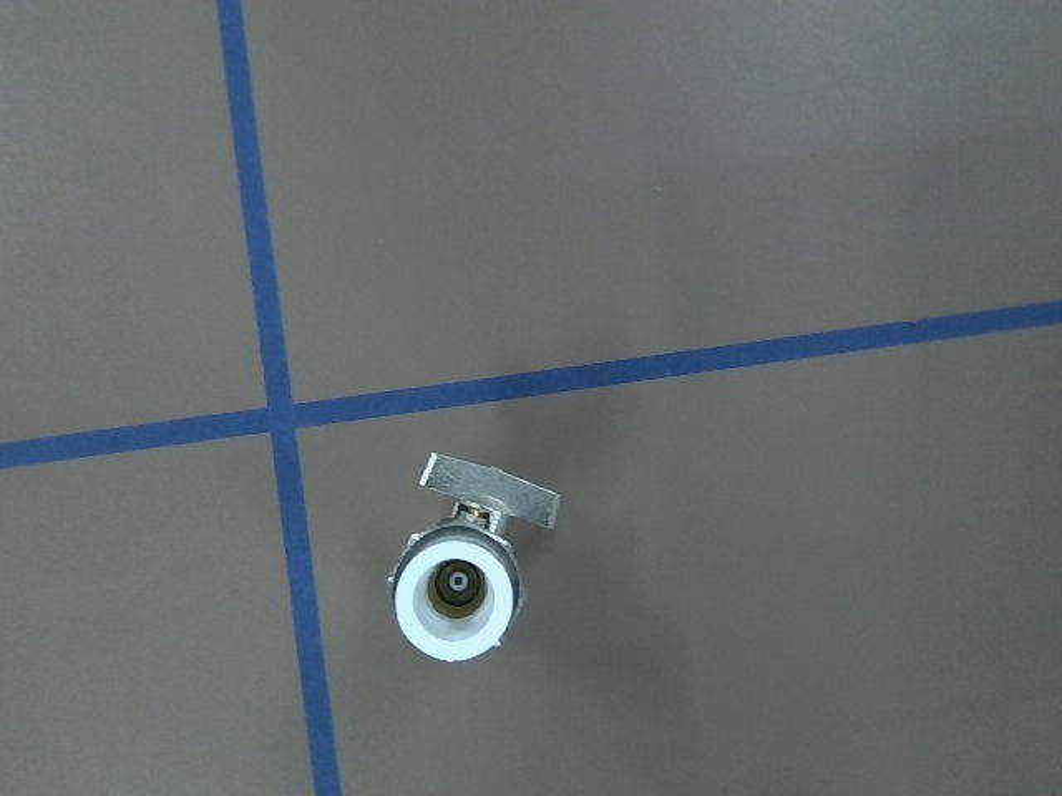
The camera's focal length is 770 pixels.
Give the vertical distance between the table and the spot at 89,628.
0.0 in.
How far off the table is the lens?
12.7 in.
